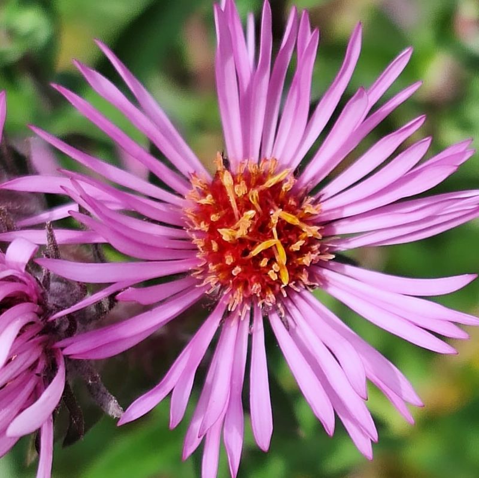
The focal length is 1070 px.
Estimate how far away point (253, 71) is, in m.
0.08
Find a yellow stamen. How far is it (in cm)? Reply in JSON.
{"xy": [230, 191], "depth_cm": 8.2}
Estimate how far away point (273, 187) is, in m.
0.08
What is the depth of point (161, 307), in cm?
7.4
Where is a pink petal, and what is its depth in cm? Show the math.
Pixel: (115, 270)
Edges: (36, 262), (197, 264)
Apparent size = sqrt((197 - 36)**2 + (264 - 262)**2) = 161 px
Actual size ~ 1.0 cm
Distance = focal length * actual size / apparent size = 1070 * 1.0 / 161 = 6.6 cm
